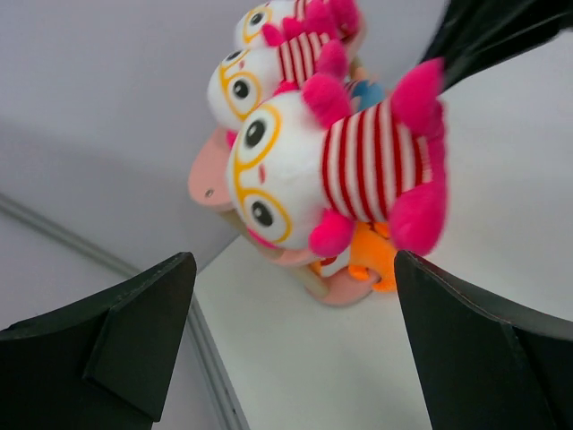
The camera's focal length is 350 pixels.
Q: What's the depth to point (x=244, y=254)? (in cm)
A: 89.9 cm
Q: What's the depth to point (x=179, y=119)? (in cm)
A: 75.4 cm
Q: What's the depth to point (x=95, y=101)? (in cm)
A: 66.3 cm
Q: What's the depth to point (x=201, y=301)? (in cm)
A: 89.1 cm
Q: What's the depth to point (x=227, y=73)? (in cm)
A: 43.3 cm
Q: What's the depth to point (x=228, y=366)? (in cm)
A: 73.4 cm
